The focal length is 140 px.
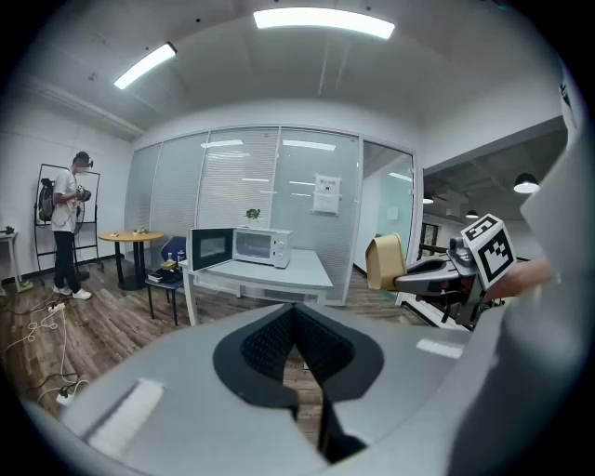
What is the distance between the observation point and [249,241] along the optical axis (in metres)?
1.040

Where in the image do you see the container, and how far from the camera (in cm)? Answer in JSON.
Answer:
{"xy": [386, 261], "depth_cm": 21.9}

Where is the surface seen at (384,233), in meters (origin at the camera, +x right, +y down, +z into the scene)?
(1.283, -0.031, 1.820)

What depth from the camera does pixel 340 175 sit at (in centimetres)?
170.2

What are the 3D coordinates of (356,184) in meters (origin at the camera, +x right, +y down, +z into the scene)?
(0.812, -0.684, 1.711)

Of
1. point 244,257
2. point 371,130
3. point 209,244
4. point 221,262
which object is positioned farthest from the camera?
point 371,130

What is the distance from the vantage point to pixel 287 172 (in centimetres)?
171.1

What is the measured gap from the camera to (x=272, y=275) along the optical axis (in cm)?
84.3

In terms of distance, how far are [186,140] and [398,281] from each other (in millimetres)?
2925

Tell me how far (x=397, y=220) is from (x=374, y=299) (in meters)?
1.319

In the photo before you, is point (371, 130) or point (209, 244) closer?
point (209, 244)

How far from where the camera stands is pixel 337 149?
167.6cm

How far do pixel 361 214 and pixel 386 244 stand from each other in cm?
184.2

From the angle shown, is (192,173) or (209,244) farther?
(192,173)

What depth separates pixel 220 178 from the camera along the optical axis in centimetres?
172.8

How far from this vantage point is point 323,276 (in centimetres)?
90.0

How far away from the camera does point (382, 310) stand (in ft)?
5.668

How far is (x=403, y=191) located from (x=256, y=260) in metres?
2.236
